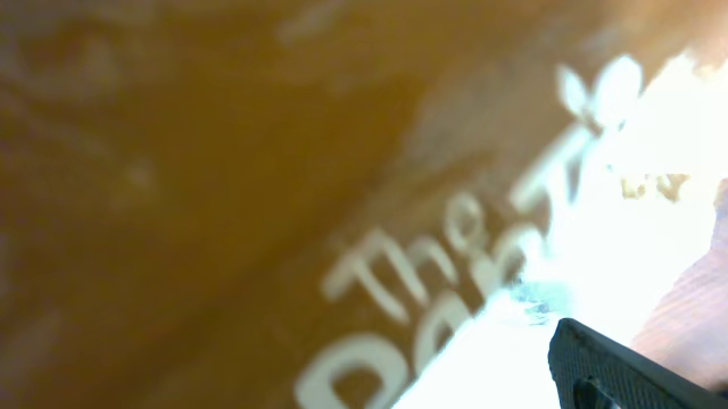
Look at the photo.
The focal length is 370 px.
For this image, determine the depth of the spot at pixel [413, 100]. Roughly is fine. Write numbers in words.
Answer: Eleven centimetres
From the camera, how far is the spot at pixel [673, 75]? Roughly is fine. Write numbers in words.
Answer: Fourteen centimetres
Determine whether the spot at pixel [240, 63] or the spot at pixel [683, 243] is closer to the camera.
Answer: The spot at pixel [240, 63]
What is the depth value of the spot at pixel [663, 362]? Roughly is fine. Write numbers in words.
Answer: Twenty-seven centimetres
